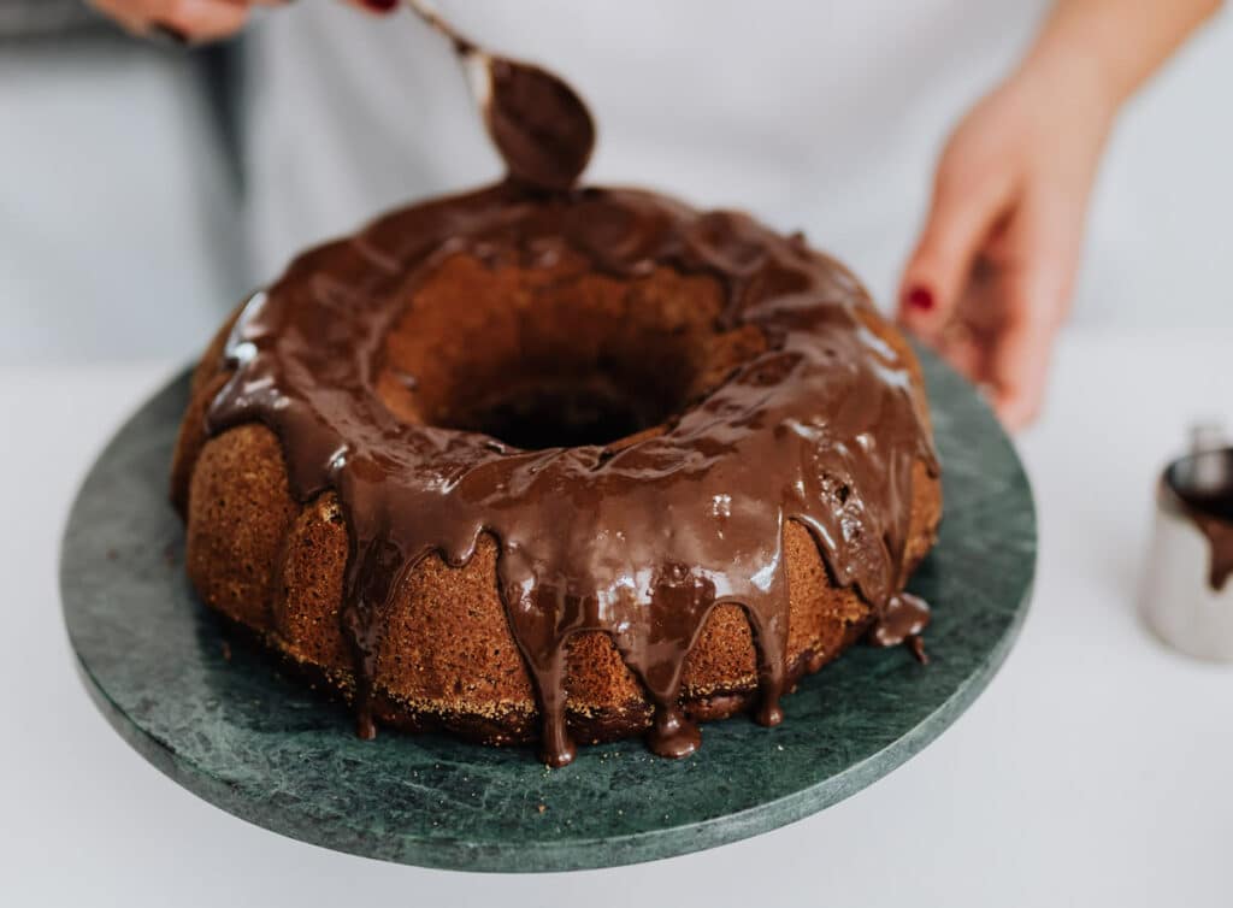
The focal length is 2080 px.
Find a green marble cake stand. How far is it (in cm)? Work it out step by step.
Position in the image: (505, 788)
Endpoints: (98, 699), (985, 684)
Size in the image = sqrt((985 - 98)^2 + (699 - 684)^2) = 887 px
Physical size: about 27.7 cm
Depth = focal length * physical size / size in the image = 2080 * 27.7 / 887 = 65.0 cm
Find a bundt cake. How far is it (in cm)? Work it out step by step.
Position in the image: (561, 470)
Endpoints: (172, 470), (937, 470)
Size in the image = 937 - 172 = 765 px
Physical size: about 24.8 cm
Depth = focal length * physical size / size in the image = 2080 * 24.8 / 765 = 67.4 cm
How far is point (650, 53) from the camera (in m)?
0.927
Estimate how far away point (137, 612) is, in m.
0.700
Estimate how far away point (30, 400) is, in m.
0.945
